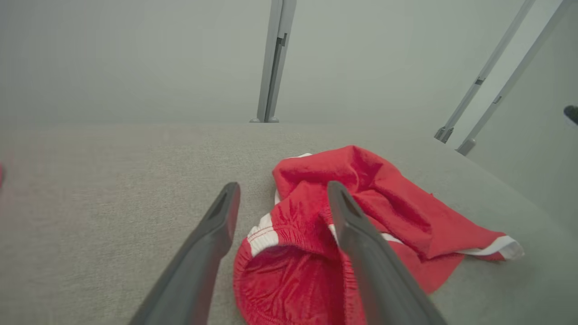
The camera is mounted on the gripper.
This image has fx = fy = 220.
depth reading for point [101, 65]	50.2 cm
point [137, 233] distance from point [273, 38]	60.7 cm
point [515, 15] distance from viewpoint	79.4 cm
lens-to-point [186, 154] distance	30.9 cm
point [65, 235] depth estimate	18.5 cm
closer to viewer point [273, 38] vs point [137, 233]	point [137, 233]
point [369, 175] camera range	26.8 cm
